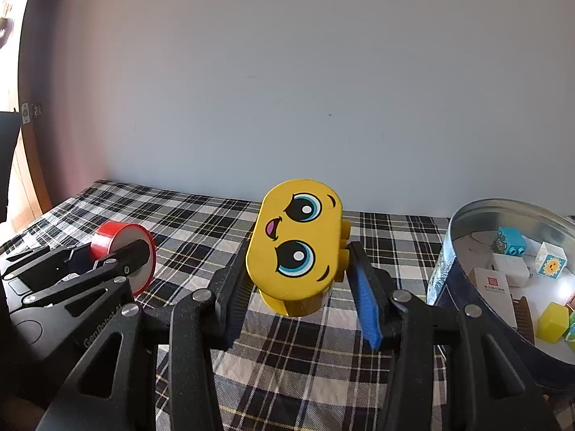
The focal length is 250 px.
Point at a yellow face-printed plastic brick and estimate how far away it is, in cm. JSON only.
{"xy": [296, 256], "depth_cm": 9.6}
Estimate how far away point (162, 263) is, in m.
0.233
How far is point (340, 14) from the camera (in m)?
0.238
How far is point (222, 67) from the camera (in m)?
0.297
